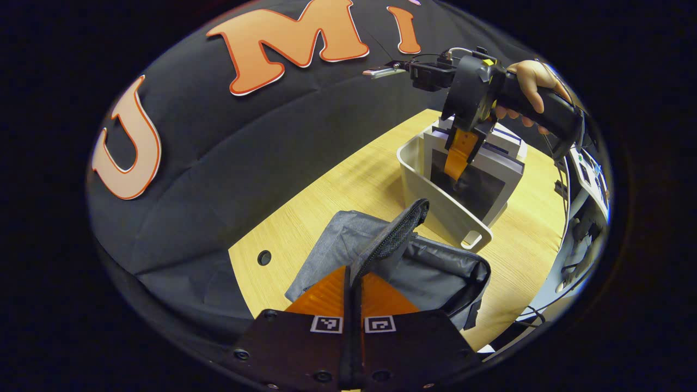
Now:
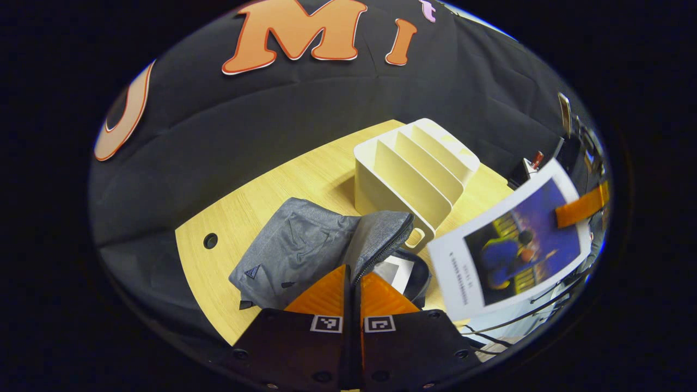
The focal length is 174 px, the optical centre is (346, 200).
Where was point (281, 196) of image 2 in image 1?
[330, 209]
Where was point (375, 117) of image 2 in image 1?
[409, 110]
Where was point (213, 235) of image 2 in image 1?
[266, 252]
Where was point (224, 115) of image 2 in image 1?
[252, 137]
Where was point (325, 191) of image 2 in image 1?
[376, 198]
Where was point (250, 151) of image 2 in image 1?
[290, 166]
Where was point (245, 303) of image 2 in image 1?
hidden
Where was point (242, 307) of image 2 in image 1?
hidden
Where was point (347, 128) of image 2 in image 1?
[384, 126]
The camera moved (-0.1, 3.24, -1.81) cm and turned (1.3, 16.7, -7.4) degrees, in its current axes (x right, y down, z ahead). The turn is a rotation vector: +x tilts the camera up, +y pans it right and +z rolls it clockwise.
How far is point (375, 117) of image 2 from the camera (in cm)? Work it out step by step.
Same point in image 1: (409, 110)
Lens distortion: too large to triangulate
Estimated depth ≈ 74.2 cm
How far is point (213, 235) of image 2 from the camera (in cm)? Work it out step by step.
Same point in image 1: (266, 252)
Lens distortion: too large to triangulate
Estimated depth ≈ 40.8 cm
